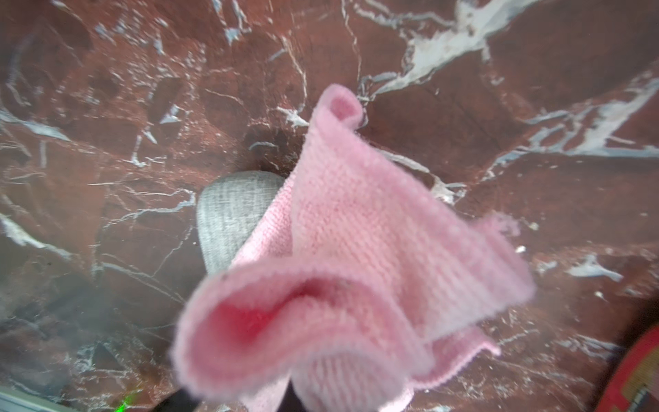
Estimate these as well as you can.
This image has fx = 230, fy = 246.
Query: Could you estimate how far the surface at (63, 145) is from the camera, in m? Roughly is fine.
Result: 0.17 m
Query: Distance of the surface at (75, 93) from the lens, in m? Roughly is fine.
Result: 0.15 m
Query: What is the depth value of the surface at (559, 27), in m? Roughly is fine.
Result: 0.10 m
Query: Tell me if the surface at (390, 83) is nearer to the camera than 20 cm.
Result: yes
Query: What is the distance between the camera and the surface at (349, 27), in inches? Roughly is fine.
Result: 4 in
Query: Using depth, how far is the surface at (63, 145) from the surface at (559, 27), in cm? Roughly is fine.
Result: 30 cm
